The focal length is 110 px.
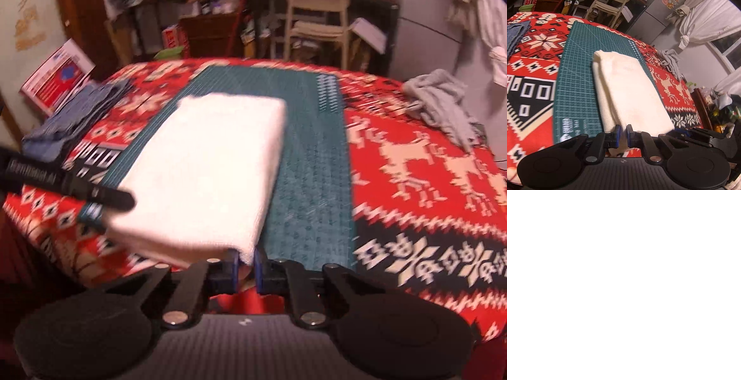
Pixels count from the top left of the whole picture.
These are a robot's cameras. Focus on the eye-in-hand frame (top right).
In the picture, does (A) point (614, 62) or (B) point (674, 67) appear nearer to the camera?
(A) point (614, 62)

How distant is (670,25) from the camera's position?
138.6 cm

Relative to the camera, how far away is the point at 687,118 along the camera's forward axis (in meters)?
0.390

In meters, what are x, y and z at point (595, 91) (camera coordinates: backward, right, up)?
(-0.216, -0.058, 0.023)

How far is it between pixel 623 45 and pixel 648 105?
0.301 metres

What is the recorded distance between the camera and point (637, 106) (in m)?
0.188

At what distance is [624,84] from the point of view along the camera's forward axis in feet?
0.648

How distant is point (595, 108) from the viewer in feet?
0.645

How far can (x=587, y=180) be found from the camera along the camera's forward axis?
42 mm

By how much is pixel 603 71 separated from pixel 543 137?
0.154m

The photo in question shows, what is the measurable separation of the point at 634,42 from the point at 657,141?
0.511 metres

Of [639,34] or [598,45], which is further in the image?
[639,34]

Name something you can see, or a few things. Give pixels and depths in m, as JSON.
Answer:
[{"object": "cream garment", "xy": [630, 90], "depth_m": 0.196}, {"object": "green mat", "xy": [577, 81], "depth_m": 0.201}]

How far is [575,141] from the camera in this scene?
7.9 cm

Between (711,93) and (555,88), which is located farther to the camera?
(711,93)

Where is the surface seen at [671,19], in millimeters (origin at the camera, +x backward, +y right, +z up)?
(-1183, 718, 1252)

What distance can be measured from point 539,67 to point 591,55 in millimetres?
143

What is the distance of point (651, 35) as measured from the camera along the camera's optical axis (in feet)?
5.081
